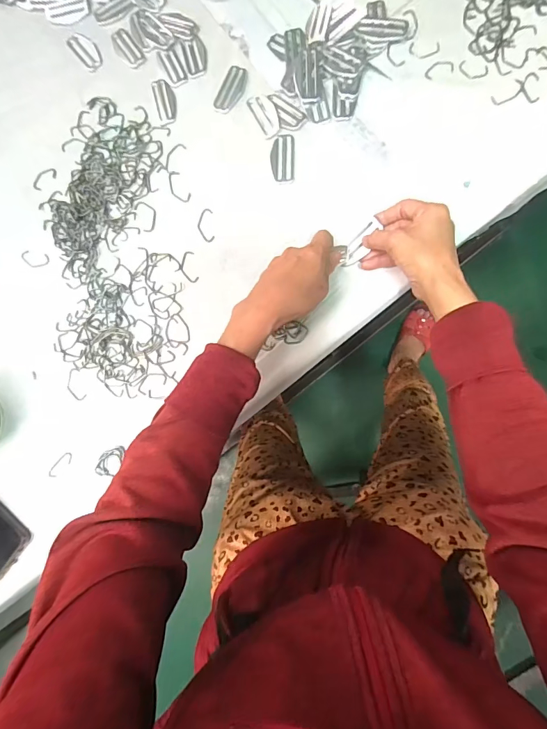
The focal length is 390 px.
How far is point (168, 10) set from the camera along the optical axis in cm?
49.9

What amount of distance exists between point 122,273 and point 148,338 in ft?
0.29

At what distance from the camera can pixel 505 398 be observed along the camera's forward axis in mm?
304

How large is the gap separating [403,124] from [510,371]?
0.31m

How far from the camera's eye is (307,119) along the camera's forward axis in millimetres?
457

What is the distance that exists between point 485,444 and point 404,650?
0.528 ft

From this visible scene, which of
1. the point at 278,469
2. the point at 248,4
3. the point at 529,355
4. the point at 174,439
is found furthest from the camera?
the point at 529,355

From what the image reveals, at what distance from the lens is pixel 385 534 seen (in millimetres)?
452

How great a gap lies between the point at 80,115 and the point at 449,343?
0.53 metres

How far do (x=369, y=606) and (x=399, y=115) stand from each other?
487mm

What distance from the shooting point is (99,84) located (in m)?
0.51

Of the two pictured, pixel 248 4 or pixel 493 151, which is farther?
pixel 248 4

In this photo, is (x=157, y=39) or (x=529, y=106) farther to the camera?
(x=157, y=39)

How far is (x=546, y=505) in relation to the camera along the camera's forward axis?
0.897 feet

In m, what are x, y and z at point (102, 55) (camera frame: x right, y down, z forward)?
(-0.223, -0.404, 0.510)

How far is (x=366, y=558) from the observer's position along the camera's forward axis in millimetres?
403

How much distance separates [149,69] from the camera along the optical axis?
498mm

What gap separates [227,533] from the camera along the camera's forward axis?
0.52 metres

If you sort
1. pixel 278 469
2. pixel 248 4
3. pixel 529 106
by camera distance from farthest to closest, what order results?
pixel 278 469 → pixel 248 4 → pixel 529 106

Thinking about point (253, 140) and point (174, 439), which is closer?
point (174, 439)

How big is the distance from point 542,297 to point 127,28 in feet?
3.91

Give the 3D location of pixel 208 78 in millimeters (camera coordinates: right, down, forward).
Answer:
(-81, -355, 486)

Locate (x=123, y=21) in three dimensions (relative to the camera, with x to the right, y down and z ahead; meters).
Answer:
(-0.195, -0.445, 0.507)
